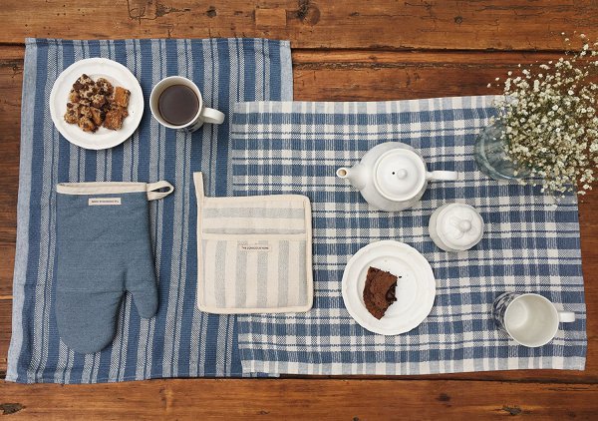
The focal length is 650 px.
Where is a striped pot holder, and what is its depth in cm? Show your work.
Position in the image: (253, 253)
Edge pixels: (200, 173), (286, 311)
Apparent size = sqrt((286 - 200)**2 + (311 - 173)**2) = 163 px
Real size ~ 31.7 cm
Depth = focal length * real size / apparent size = 650 * 31.7 / 163 = 126.4 cm
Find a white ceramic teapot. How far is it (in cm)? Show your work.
Position in the image: (392, 176)
Edge pixels: (337, 175), (457, 177)
Apparent size = sqrt((457 - 337)**2 + (177 - 175)**2) = 120 px
Real size ~ 21.3 cm
Depth = focal length * real size / apparent size = 650 * 21.3 / 120 = 115.4 cm
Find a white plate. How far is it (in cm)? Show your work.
Position in the image: (102, 132)
Edge pixels: (52, 115), (142, 91)
Apparent size = sqrt((142 - 52)**2 + (115 - 91)**2) = 93 px
Real size ~ 18.2 cm
Depth = focal length * real size / apparent size = 650 * 18.2 / 93 = 127.2 cm
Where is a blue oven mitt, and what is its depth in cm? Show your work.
Position in the image: (104, 257)
Edge pixels: (86, 351), (116, 184)
Apparent size = sqrt((116 - 86)**2 + (351 - 184)**2) = 170 px
Real size ~ 32.9 cm
Depth = focal length * real size / apparent size = 650 * 32.9 / 170 = 125.8 cm
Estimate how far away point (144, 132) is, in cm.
129.9
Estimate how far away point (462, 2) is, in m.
1.317
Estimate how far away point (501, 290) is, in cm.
126.8
